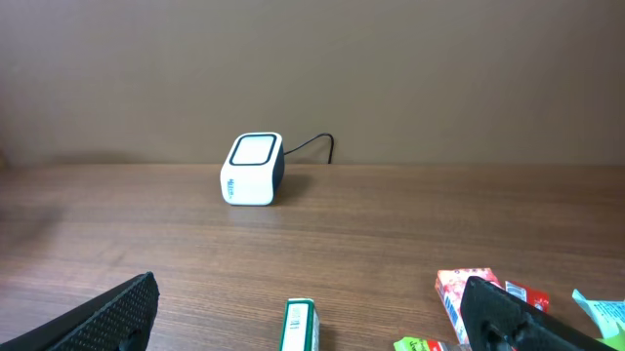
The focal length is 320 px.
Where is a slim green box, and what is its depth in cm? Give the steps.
Position in the image: (300, 326)
Endpoints: (283, 324), (318, 324)
Span in the image = 318 - 283 = 35 px
Actual span ≈ 3.0 cm
Depth = focal length × actual span / span in the image = 320 × 3.0 / 35 = 27.4 cm
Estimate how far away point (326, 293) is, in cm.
33.7
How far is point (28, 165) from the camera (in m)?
0.847
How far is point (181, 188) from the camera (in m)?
0.606
